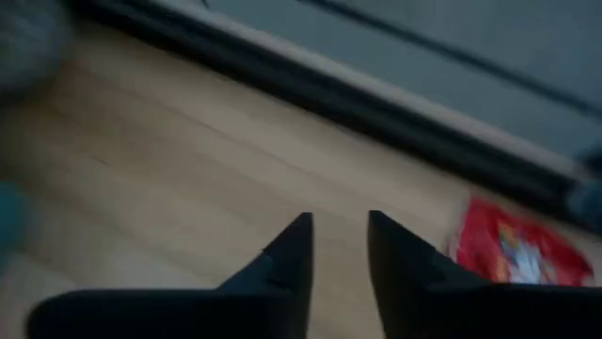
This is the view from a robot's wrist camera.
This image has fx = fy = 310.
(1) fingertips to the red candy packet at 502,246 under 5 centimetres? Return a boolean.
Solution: False
